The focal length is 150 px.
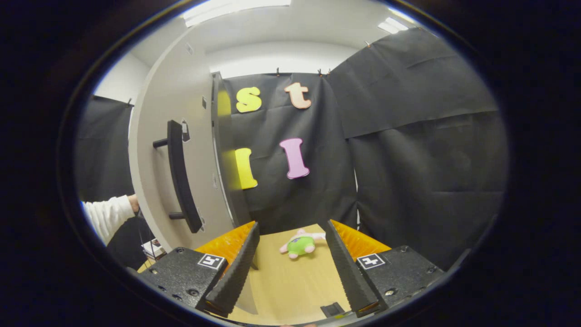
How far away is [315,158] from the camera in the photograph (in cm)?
90.2

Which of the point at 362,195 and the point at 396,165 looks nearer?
the point at 396,165

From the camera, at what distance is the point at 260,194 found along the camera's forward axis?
2.853 ft

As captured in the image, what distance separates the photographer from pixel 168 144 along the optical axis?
9.5 cm

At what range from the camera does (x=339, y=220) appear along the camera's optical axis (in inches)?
35.93

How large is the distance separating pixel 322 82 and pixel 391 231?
121.7cm

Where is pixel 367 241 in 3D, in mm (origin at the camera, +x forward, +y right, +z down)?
(90, 60, 67)

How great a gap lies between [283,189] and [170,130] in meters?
0.812

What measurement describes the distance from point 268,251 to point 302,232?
20.8 centimetres

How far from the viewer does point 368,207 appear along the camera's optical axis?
0.793 metres

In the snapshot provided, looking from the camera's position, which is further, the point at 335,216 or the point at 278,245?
the point at 335,216

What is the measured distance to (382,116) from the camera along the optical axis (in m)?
0.595

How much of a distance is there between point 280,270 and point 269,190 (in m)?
0.534

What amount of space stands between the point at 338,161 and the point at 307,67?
87.5cm

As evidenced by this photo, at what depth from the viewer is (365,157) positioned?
768 mm

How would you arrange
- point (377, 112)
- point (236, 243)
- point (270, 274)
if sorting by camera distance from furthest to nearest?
point (377, 112), point (270, 274), point (236, 243)

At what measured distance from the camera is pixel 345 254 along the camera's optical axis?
79 mm

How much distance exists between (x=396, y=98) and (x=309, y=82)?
651 millimetres

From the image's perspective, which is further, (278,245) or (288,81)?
(288,81)

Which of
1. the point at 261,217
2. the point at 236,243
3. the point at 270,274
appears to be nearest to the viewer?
the point at 236,243

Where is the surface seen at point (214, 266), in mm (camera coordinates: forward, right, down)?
(55, -45, 65)

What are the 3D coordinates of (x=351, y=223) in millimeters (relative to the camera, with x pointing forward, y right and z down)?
(937, 439, 471)

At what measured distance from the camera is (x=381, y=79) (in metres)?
0.519
